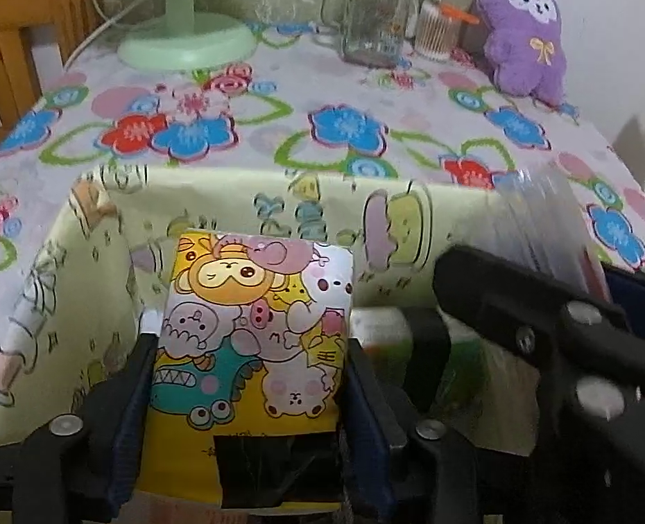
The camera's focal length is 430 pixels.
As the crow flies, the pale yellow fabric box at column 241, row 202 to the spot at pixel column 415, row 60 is 0.465 meters.
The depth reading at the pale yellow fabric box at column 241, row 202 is 0.161 meters.
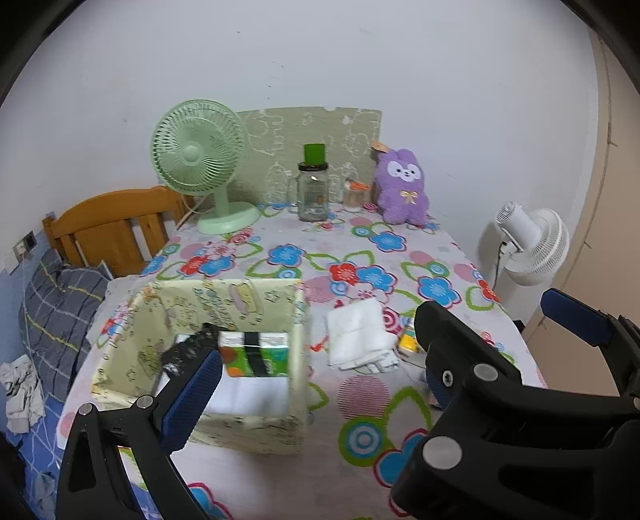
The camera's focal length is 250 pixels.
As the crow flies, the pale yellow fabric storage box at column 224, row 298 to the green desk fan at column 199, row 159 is 0.322 meters.
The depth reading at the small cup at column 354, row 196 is 0.615 meters.
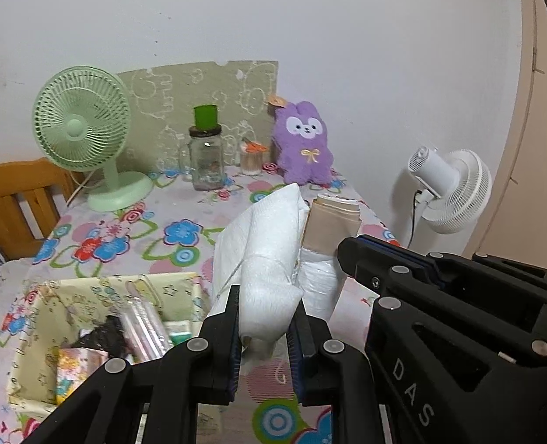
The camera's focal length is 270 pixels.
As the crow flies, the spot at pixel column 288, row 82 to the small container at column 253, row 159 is 0.226 meters.
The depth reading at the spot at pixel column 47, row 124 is 0.340 meters.
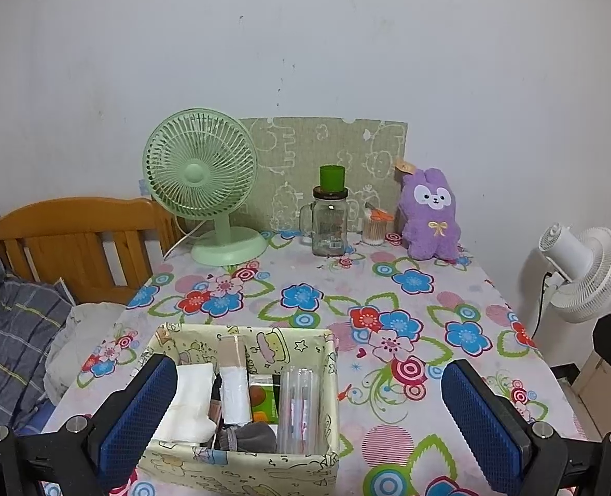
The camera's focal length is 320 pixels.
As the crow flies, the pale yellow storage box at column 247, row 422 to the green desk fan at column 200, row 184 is 0.401 meters.
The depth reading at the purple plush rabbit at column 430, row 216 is 0.656 meters.
